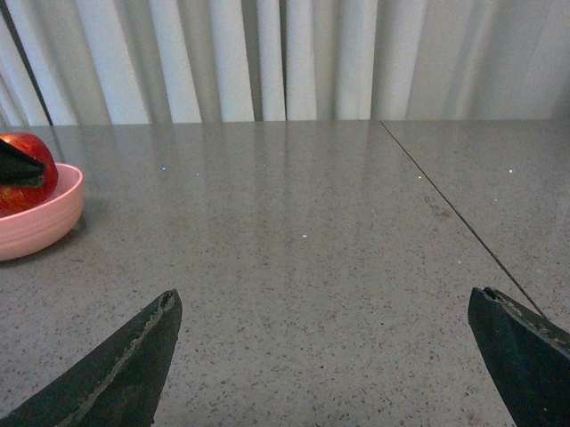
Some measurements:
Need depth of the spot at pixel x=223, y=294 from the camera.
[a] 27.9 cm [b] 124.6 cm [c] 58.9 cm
[a] 27.9 cm

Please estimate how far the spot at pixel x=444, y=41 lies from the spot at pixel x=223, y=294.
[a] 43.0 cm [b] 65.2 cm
[b] 65.2 cm

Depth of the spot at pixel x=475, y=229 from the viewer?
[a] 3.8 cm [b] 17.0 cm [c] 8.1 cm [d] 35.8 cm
[d] 35.8 cm

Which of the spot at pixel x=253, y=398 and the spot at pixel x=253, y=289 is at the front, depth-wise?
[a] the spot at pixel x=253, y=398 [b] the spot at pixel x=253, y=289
[a] the spot at pixel x=253, y=398

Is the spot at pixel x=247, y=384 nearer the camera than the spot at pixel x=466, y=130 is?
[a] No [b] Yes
[b] Yes

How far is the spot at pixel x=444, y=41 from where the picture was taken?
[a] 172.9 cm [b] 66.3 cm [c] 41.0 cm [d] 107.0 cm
[b] 66.3 cm

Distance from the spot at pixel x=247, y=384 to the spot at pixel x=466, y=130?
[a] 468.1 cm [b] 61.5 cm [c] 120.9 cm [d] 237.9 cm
[b] 61.5 cm

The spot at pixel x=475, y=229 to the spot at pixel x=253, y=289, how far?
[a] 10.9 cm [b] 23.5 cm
[b] 23.5 cm

